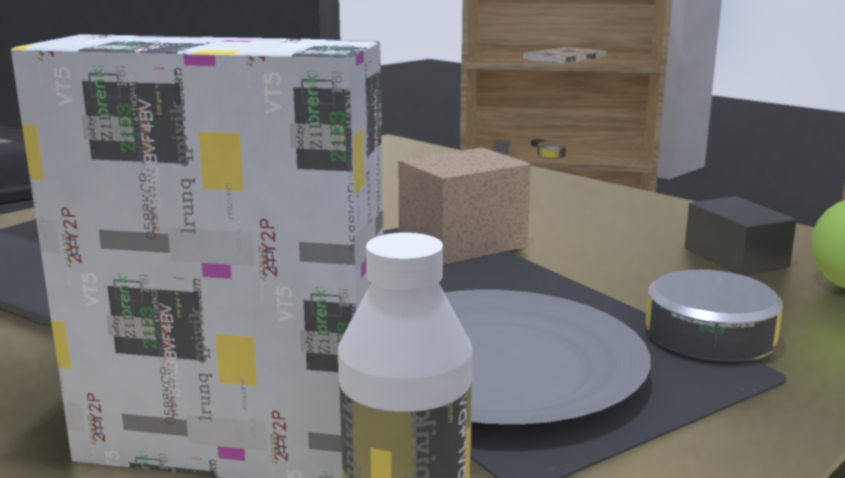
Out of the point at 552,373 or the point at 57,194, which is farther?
the point at 552,373

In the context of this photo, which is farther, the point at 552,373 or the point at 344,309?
the point at 552,373

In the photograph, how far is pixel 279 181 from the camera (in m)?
0.39

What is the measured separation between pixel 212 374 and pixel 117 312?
0.06 m

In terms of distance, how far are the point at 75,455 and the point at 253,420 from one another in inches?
4.10

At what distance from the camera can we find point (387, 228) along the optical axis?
830 millimetres

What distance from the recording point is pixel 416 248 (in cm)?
34.5

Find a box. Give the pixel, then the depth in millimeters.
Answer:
(203, 242), 407 millimeters

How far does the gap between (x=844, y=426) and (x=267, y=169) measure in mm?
349

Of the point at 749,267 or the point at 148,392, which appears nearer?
the point at 148,392

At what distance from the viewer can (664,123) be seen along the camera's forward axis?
3.39 meters

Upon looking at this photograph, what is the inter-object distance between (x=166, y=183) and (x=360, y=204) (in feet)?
0.29

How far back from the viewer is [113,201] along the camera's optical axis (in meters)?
0.41

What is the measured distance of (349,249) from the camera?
0.40m

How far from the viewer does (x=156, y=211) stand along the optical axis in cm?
40.6

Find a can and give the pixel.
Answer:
(713,316)

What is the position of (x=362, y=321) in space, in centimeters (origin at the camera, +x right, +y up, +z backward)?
(-2.4, -3.2, -34.9)

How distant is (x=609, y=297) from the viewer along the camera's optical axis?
0.67m

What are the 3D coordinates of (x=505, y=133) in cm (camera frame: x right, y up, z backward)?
(26.2, 33.1, -279.1)
